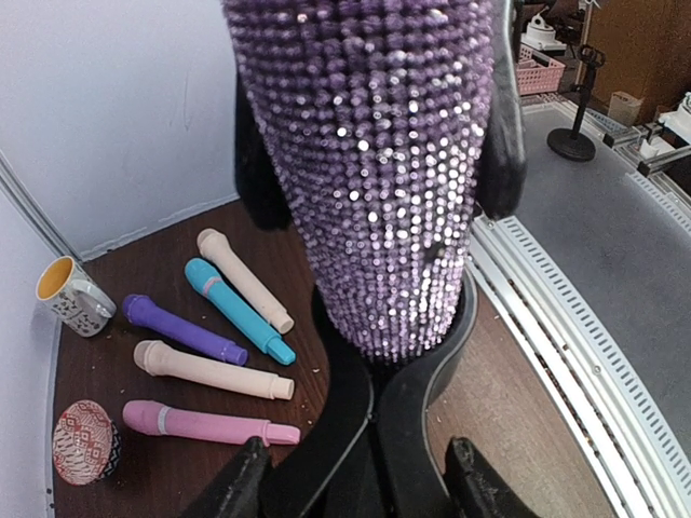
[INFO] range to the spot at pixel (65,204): 582 millimetres
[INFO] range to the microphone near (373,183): 52 millimetres
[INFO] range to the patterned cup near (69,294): 434 millimetres
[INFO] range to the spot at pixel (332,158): 49 millimetres
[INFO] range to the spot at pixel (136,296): 491 millimetres
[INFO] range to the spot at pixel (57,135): 482 millimetres
